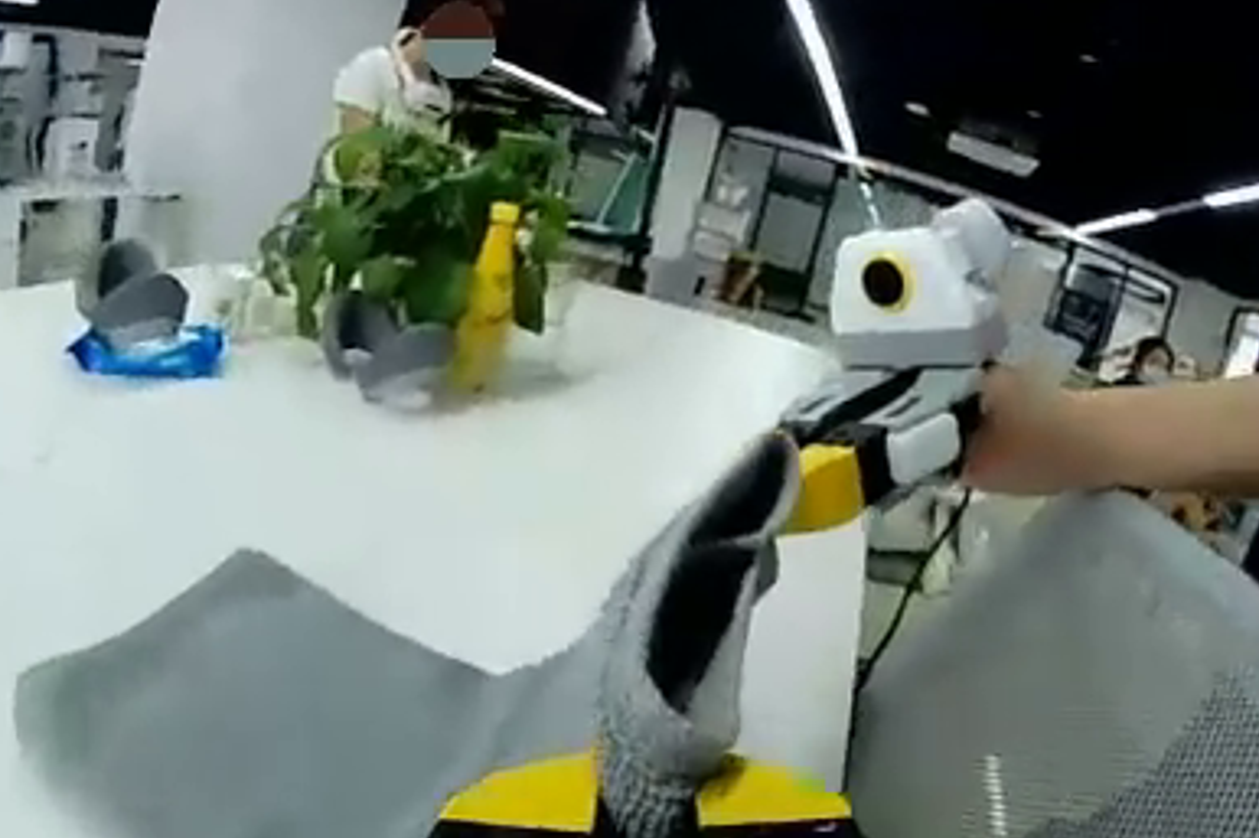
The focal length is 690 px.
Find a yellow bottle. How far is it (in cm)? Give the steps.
Position in the image: (487, 321)
Edges: (468, 388), (516, 208)
Span in pixels = √((516 − 468)² + (388 − 208)²) = 186 px
Real span ≈ 20.4 cm
Depth = focal length × real span ÷ span in pixels = 690 × 20.4 ÷ 186 = 75.7 cm
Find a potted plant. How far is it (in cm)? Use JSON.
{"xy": [386, 223], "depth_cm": 67.4}
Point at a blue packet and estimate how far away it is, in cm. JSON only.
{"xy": [190, 353], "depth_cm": 56.8}
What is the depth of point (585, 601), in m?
0.422
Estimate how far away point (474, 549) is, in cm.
44.3
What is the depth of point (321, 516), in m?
0.423
